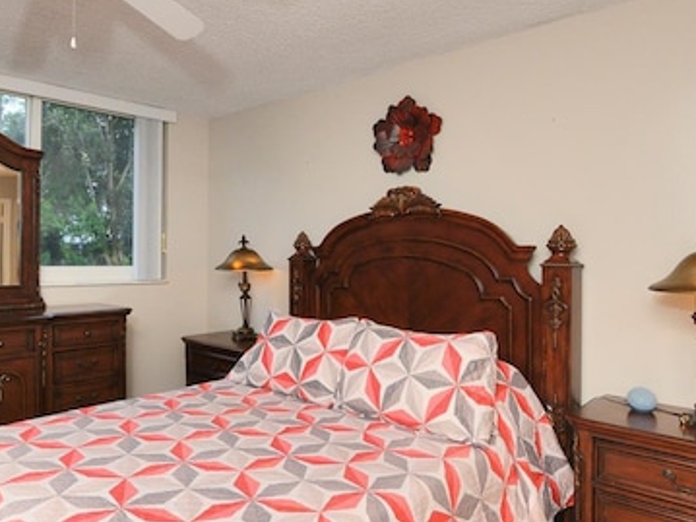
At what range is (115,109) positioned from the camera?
3818 millimetres

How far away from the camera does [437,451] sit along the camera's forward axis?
215 cm

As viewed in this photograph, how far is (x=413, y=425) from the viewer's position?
2.37 meters

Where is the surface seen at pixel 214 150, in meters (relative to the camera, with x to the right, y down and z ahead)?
(-1.08, -0.88, 4.49)

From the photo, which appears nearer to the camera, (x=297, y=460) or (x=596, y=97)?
(x=297, y=460)

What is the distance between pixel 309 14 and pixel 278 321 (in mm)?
1550

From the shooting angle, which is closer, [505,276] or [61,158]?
[505,276]

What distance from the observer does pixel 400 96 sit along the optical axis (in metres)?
3.35

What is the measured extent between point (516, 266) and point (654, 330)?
594 mm

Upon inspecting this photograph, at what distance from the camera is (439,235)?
10.1 feet

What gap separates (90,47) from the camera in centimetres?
287

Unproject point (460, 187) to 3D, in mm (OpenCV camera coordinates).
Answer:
(572, -393, 3140)

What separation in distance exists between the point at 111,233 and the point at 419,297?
2.29 m

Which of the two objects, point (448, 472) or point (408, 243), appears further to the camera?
point (408, 243)

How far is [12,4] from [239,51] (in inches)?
43.8

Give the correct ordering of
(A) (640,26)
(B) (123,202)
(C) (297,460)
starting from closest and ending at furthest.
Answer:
(C) (297,460) → (A) (640,26) → (B) (123,202)

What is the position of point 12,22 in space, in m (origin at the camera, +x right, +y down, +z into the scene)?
(-1.57, -1.12, 2.49)

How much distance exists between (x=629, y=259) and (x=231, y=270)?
2.41 m

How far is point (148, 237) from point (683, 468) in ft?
11.2

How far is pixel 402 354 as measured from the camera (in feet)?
8.46

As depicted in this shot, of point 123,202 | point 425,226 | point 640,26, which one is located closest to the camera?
point 640,26

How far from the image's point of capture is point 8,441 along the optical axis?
198cm

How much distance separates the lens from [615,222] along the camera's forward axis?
2698 millimetres
